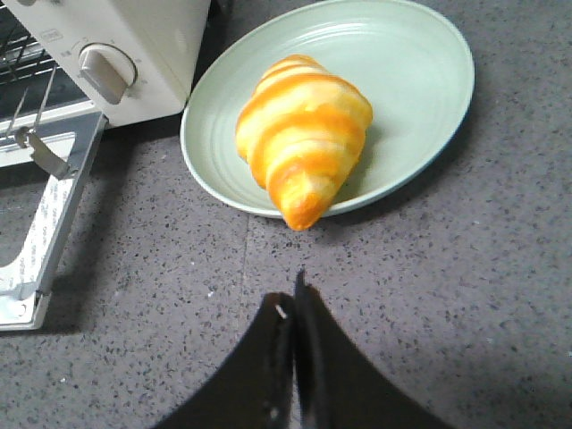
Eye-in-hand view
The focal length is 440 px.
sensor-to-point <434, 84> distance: 28.5 centimeters
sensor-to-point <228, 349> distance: 24.2 centimeters
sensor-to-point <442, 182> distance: 25.6 centimeters
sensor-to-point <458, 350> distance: 20.6 centimeters
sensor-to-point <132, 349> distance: 26.2 centimeters
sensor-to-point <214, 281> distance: 27.0 centimeters
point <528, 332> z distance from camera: 20.1 centimeters
